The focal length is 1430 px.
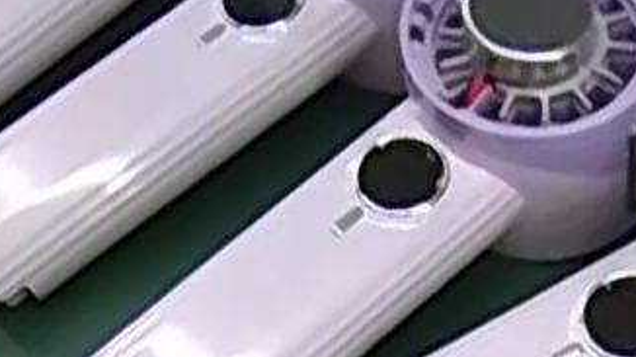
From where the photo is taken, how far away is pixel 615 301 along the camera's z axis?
30.9 centimetres

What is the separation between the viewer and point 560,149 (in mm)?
328

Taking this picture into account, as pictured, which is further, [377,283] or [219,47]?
[219,47]

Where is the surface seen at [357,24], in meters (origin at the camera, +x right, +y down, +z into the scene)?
(0.010, -0.040, 0.374)

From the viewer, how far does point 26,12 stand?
0.392 m

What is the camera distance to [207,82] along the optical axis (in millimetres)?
369

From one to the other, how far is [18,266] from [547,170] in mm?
128

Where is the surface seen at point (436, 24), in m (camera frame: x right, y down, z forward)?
(0.028, -0.037, 0.344)

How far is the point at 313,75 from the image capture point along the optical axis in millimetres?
375

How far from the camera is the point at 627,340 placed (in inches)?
11.91

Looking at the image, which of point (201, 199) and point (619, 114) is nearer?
point (619, 114)

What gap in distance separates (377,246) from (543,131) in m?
0.046

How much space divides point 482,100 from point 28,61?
132 mm

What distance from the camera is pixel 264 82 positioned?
1.219ft

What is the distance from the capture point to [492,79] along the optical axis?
0.329 metres

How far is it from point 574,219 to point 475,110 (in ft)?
0.134

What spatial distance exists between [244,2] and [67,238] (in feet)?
0.256

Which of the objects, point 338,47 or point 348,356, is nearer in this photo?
point 348,356

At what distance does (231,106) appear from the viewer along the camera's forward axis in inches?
14.57

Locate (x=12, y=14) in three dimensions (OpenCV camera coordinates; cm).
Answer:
(-8.1, -4.3, 39.0)

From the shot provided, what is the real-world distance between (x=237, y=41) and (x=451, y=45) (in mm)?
60
